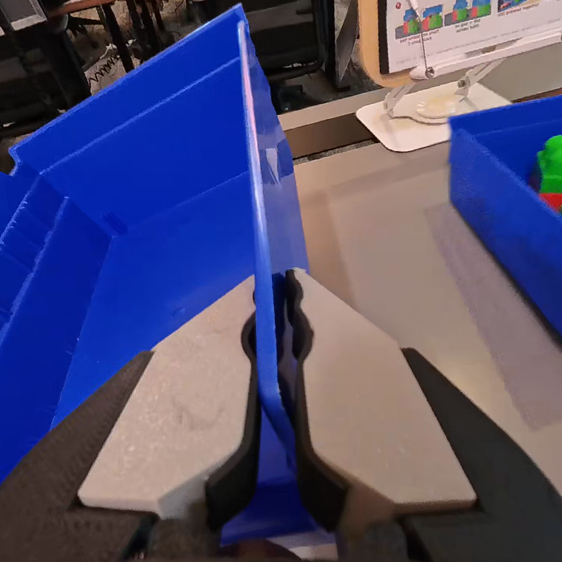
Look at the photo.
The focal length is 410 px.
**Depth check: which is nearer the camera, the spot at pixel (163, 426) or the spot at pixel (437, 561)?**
the spot at pixel (437, 561)

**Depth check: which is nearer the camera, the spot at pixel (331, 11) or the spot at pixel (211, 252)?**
the spot at pixel (211, 252)

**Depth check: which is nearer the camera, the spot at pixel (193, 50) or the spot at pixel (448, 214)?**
the spot at pixel (193, 50)

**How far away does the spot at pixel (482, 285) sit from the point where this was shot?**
17.2 in

